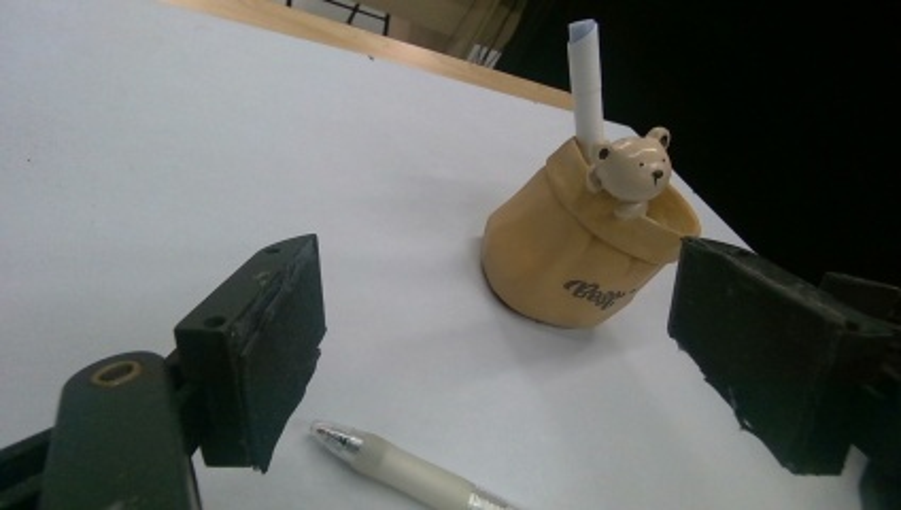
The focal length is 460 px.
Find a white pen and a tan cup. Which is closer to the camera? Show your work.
White pen: at (377, 460), depth ≈ 14.1 cm
Tan cup: at (570, 260), depth ≈ 20.8 cm
Comparison: 14.1 < 20.8
Closer to the camera: white pen
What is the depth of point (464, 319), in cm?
21.5
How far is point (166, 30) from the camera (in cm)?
25.7
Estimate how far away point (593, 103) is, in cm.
20.0
